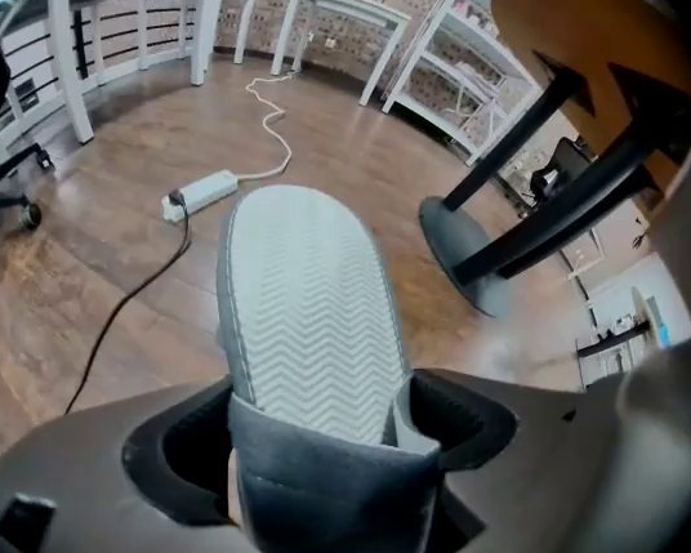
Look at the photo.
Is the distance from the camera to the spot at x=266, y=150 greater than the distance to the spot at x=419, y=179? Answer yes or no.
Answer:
no
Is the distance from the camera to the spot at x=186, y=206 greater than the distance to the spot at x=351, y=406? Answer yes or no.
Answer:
yes
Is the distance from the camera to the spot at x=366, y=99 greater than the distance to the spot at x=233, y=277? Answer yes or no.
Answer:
yes
